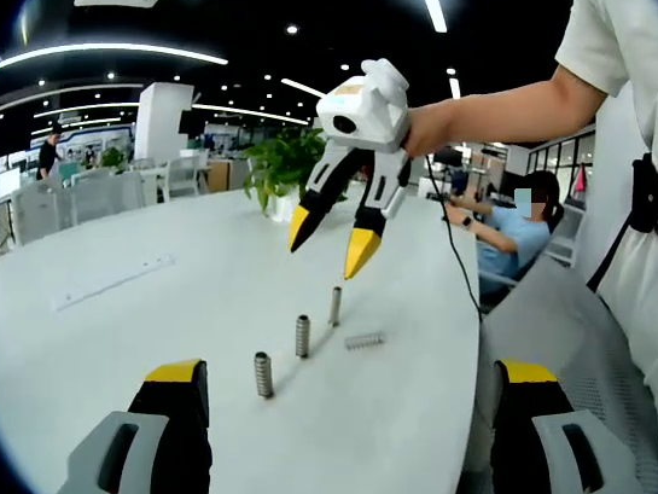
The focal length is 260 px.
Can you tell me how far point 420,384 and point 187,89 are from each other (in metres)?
6.591

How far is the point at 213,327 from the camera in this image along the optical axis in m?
0.309

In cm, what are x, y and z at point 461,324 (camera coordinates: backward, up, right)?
(-36.4, -12.6, 21.6)

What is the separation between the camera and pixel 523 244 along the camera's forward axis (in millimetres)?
906

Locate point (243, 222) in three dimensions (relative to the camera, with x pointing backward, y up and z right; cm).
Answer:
(-76.2, 7.6, -26.6)

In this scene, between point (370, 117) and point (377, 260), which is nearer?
point (370, 117)

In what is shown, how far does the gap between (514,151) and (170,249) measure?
696.8cm

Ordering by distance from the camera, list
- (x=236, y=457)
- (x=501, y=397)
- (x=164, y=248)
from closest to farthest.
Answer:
(x=501, y=397) → (x=236, y=457) → (x=164, y=248)

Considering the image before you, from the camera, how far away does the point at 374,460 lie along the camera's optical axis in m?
0.161

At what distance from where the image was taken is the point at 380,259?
23.30 inches

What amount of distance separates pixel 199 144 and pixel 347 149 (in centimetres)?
398.6

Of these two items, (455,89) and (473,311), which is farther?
(455,89)

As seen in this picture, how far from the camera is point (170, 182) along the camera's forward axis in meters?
2.557

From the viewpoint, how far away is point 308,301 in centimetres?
40.0

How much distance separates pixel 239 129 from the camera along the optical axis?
226.18 inches

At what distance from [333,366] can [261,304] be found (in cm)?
15.7

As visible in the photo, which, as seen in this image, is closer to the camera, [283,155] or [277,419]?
[277,419]

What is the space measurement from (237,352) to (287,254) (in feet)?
1.023

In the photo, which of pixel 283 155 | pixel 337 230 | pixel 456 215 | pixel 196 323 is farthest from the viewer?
pixel 456 215

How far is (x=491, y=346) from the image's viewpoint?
0.303 metres

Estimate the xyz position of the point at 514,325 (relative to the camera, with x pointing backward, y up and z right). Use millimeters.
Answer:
(-280, -110, 262)

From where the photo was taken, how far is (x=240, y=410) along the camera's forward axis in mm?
201

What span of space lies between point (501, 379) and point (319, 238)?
2.039 feet
